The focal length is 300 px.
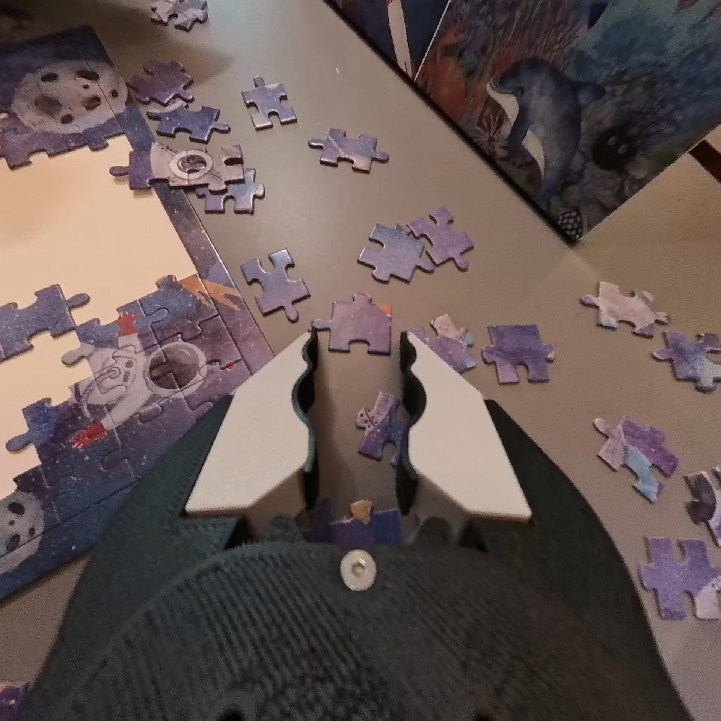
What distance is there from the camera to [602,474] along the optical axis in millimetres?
147

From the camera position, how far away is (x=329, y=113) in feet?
0.642

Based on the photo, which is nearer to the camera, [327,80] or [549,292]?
[549,292]

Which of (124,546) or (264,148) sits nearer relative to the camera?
(124,546)

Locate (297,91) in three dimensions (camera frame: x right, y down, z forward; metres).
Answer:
(-0.041, -0.177, 0.199)

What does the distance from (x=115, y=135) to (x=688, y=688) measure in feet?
1.290

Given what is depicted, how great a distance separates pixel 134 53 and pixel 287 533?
0.303m

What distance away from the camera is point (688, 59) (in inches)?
4.92

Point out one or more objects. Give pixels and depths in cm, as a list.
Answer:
- half-filled puzzle tray [86,234]: 16.2 cm

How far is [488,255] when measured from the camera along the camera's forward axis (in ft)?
0.577

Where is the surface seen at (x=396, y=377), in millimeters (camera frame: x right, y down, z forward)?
(18, 9, 153)

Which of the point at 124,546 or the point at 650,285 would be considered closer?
the point at 124,546

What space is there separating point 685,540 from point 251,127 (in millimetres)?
320

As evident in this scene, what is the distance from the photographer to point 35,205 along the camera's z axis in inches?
6.46

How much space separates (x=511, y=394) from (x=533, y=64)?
0.173 m

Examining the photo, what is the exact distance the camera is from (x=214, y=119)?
0.615 ft

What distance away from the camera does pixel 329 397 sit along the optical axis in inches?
5.84

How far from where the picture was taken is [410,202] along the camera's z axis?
182 mm
